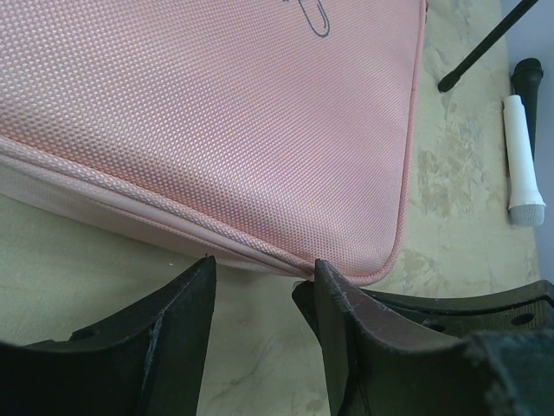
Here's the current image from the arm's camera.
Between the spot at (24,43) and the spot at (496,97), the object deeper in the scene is the spot at (496,97).
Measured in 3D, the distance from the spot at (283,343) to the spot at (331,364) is 0.16 m.
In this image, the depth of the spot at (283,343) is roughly 0.25 m.
